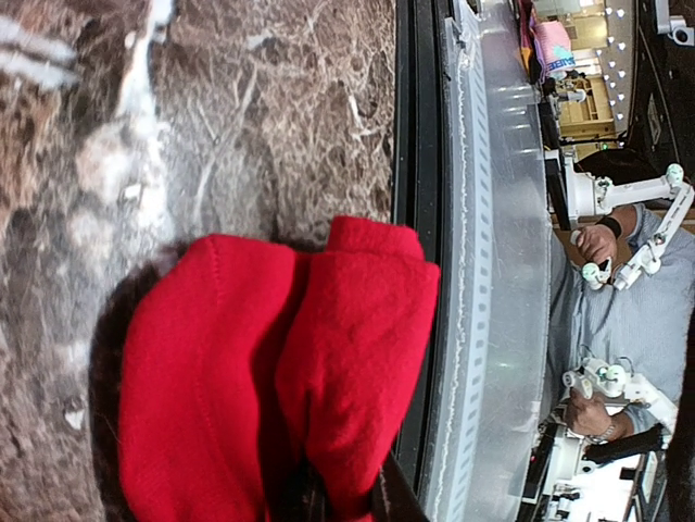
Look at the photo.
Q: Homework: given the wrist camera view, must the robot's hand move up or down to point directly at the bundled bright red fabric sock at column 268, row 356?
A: up
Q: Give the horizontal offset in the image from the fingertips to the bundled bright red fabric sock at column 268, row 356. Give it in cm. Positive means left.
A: 1.7
